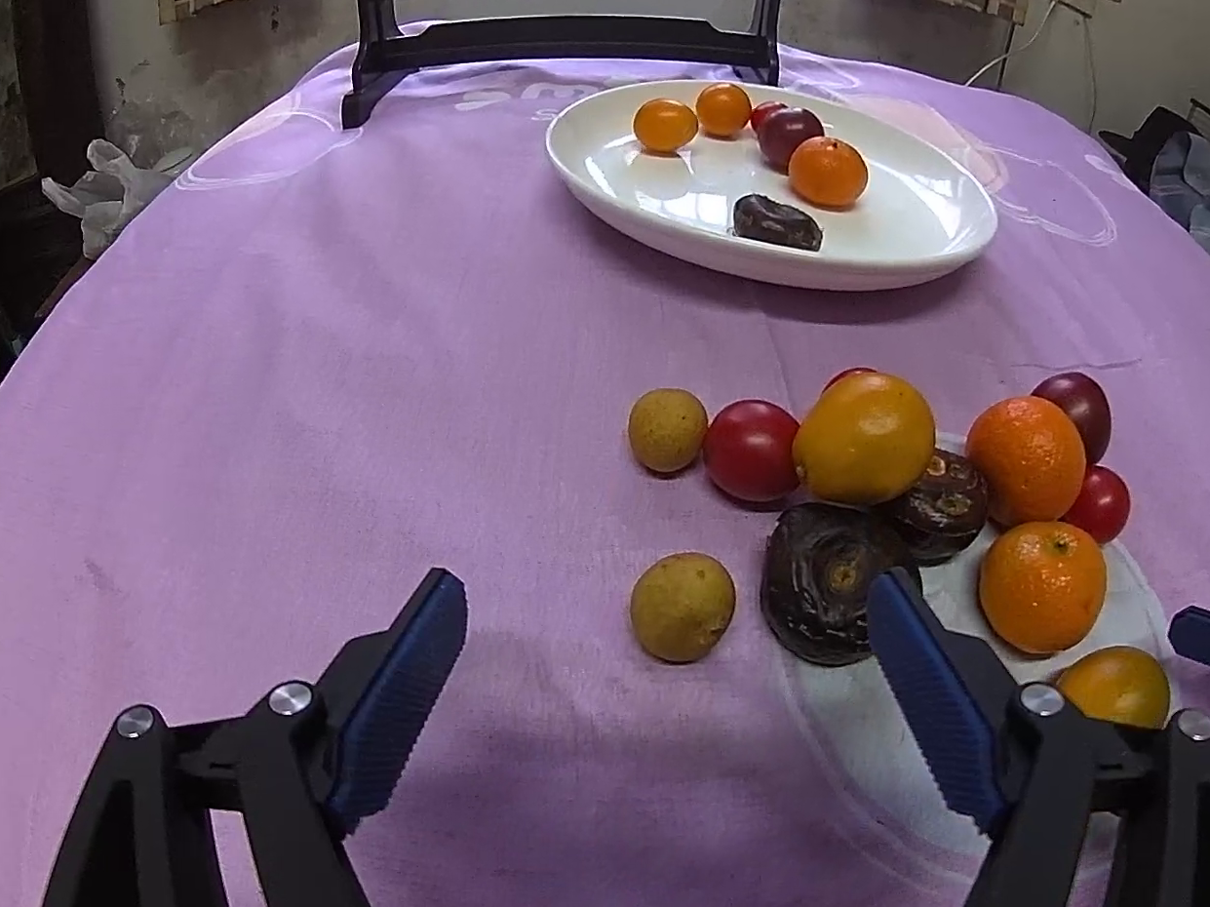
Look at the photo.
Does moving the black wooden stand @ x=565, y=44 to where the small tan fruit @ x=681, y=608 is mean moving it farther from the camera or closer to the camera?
closer

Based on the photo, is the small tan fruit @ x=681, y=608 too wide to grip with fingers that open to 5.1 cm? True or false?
false

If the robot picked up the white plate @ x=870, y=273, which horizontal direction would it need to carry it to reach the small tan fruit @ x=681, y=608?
left

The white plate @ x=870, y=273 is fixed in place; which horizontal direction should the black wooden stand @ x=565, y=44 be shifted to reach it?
right

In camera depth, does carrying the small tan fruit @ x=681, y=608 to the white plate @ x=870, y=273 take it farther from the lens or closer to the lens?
farther

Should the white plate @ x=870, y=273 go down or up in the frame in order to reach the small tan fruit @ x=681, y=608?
down

